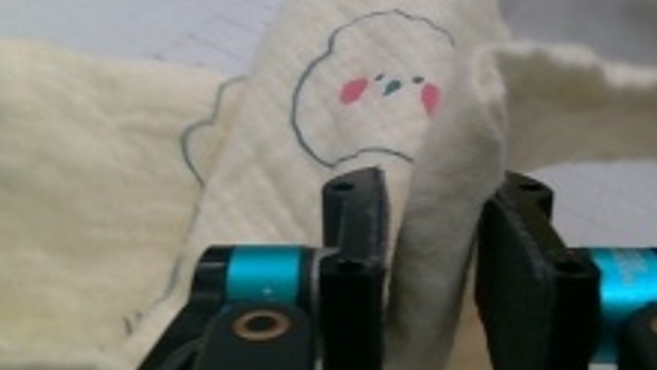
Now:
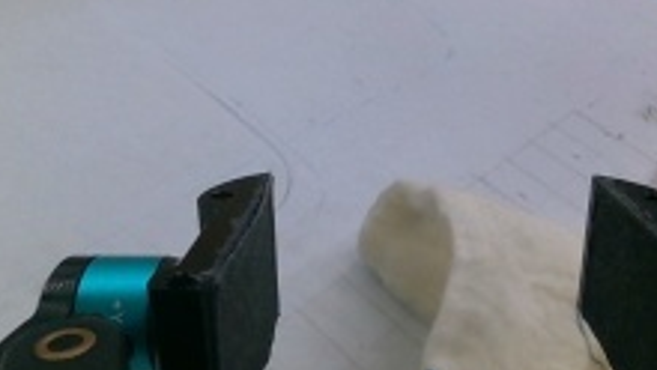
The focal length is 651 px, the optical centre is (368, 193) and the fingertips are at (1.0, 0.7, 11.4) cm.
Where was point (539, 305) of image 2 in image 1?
[131, 147]
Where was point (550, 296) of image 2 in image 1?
[147, 136]
